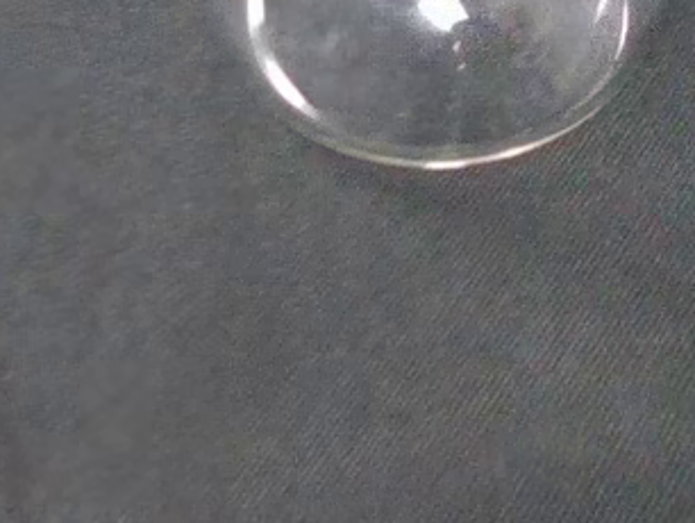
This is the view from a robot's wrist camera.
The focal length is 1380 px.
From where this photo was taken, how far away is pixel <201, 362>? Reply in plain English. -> The distance between the lens and pixel <201, 362> is 186 mm.
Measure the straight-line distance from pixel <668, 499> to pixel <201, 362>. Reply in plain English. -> In the real scene, pixel <668, 499> and pixel <201, 362> are separated by 61 mm, point to point.
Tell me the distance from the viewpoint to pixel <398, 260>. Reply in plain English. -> From where the picture was taken, pixel <398, 260> is about 192 mm away.
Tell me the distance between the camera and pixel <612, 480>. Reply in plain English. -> In camera coordinates, pixel <612, 480> has a depth of 176 mm.
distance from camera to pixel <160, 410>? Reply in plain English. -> The distance between the camera and pixel <160, 410> comes out to 183 mm.
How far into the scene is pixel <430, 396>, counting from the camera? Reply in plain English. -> Seen from the camera, pixel <430, 396> lies at a depth of 183 mm.
